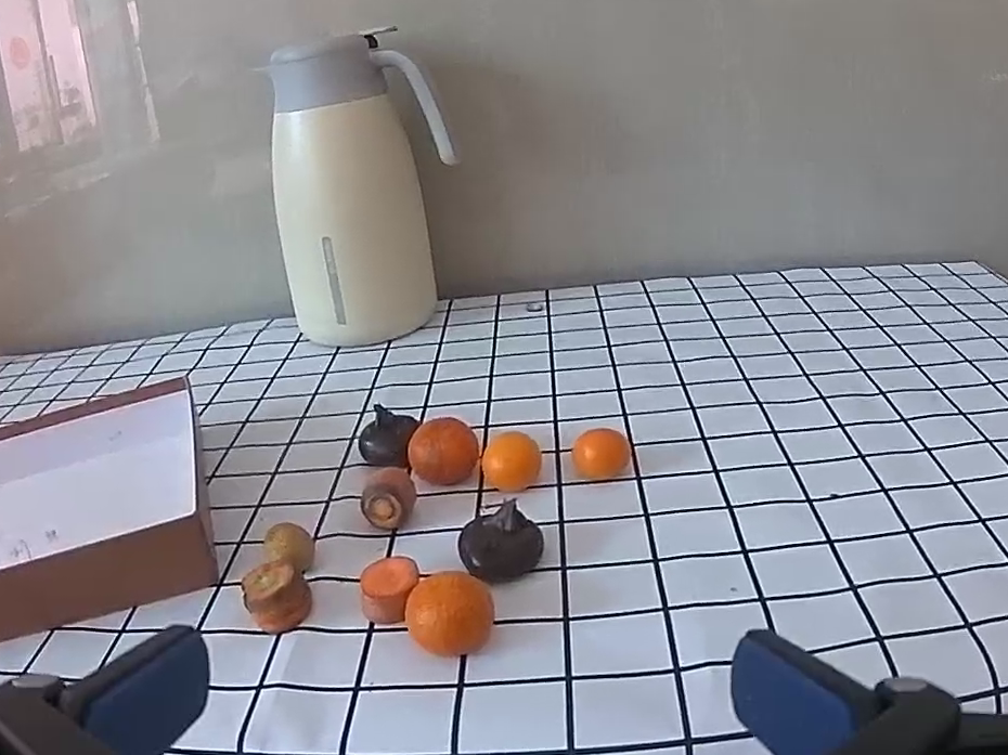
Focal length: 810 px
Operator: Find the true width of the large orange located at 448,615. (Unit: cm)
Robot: 4.0 centimeters
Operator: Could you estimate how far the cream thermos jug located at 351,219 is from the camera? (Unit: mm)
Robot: 660 millimeters
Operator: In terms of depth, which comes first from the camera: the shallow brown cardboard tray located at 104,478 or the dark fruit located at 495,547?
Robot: the dark fruit
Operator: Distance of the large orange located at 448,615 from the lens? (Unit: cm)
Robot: 35.0 centimeters
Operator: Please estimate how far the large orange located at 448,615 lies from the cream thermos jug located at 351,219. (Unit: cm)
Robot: 41.8 centimeters
